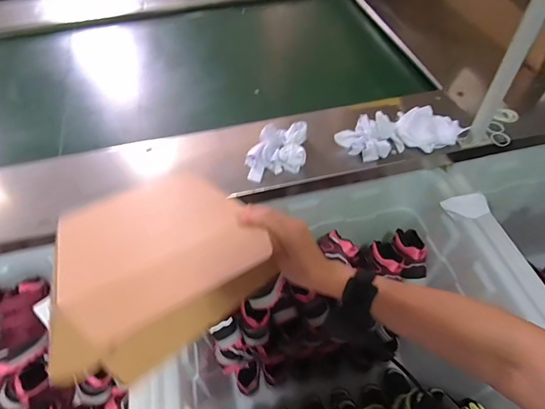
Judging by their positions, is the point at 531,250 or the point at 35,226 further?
the point at 531,250

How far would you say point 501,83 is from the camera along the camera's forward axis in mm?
808

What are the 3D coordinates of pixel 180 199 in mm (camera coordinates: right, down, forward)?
(-158, -8, 640)

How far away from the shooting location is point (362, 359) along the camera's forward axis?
1206 mm

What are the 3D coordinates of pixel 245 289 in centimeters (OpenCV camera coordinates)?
(-3.6, 11.2, 49.1)

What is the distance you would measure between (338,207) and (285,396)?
0.650 metres

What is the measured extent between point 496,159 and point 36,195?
1388mm

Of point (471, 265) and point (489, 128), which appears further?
point (489, 128)

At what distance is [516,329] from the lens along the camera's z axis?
0.363 m

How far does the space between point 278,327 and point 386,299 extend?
64.5cm

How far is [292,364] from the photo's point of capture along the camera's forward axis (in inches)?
47.96

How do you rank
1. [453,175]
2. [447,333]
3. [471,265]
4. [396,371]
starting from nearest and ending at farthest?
[447,333] < [471,265] < [453,175] < [396,371]

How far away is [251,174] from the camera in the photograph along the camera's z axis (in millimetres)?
883

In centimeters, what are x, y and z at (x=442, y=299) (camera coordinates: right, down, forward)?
(18.5, 10.3, 40.9)

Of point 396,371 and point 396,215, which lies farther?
point 396,371

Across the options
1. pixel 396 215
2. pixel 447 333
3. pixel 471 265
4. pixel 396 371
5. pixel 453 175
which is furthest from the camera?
pixel 396 371

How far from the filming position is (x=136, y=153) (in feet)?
3.119

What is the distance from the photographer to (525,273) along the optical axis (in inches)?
30.13

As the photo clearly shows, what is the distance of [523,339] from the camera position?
355 millimetres

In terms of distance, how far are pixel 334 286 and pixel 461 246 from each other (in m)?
0.547

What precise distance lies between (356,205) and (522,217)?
28.99 inches

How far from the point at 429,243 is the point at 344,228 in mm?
228

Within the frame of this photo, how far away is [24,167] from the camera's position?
0.877 meters
